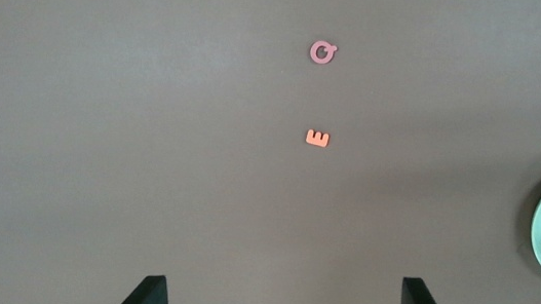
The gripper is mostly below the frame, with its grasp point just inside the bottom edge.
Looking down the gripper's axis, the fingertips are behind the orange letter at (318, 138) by 44.3 cm.
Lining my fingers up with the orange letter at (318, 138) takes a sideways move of 2.4 cm right.
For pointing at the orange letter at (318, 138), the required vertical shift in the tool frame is up.
